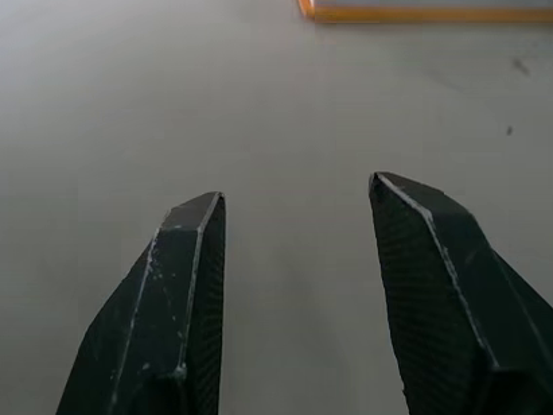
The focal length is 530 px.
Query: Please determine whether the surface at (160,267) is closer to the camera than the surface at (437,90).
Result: Yep.
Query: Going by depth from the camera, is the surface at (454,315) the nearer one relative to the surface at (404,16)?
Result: Yep.
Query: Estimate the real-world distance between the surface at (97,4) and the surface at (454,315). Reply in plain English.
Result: ~20.1 cm
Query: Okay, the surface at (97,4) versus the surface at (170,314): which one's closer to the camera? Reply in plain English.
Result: The surface at (170,314), I think.
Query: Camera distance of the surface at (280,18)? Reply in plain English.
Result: Close to 21.7 cm.
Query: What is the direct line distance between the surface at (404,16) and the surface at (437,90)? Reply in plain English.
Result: Somewhere around 4.0 cm.
